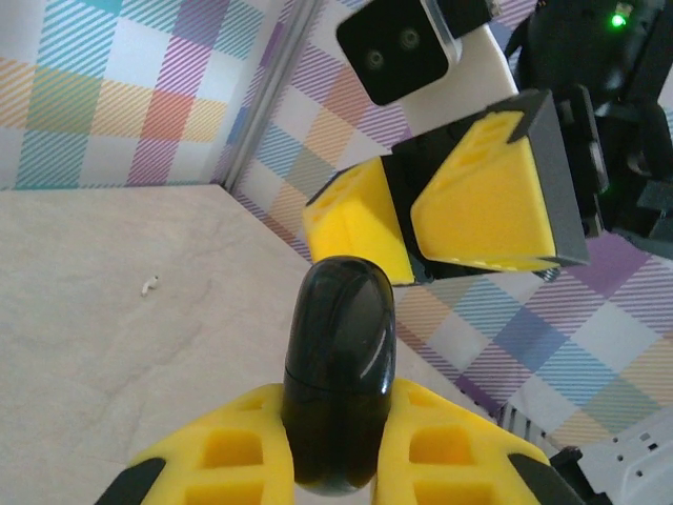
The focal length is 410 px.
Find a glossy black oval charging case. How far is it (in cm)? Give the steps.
Location: (339, 363)
Edge pixels: (285, 370), (393, 380)
Size in the image = sqrt((393 - 285)^2 + (380 - 370)^2) = 108 px
Actual size ≈ 1.9 cm
Distance = focal length * actual size / size in the image = 410 * 1.9 / 108 = 7.2 cm
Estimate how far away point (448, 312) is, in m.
0.78
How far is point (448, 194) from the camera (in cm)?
11.3
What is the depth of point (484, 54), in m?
0.17
